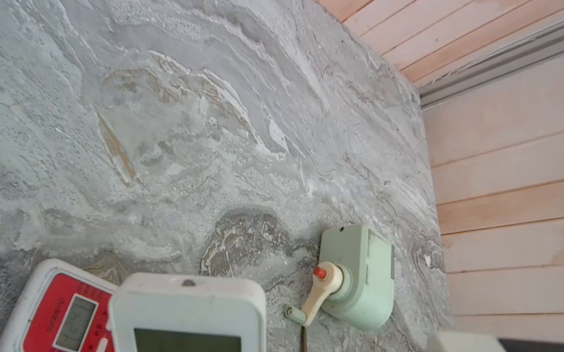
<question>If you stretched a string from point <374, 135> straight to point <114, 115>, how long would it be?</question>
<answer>0.40 m</answer>
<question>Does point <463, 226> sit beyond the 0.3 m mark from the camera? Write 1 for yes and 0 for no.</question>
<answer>1</answer>
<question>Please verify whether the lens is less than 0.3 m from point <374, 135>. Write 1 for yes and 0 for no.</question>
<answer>0</answer>
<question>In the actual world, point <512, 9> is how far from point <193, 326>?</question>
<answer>0.71 m</answer>
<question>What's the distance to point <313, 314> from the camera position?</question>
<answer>0.35 m</answer>
